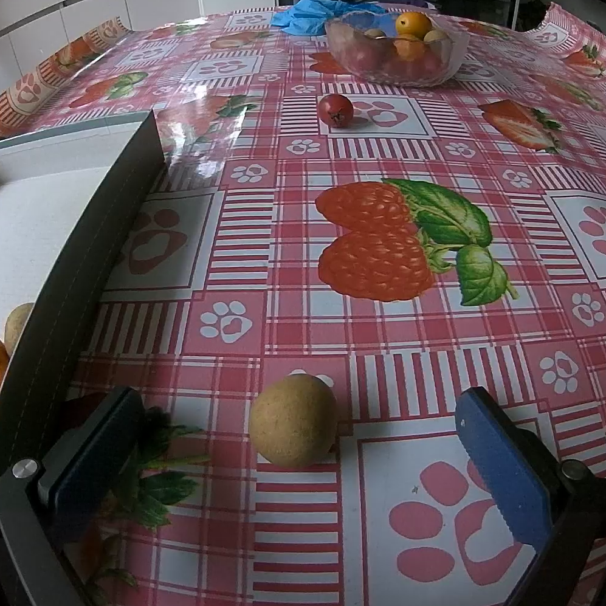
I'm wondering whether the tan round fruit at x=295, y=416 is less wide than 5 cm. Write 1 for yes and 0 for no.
1
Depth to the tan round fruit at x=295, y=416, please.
94 mm
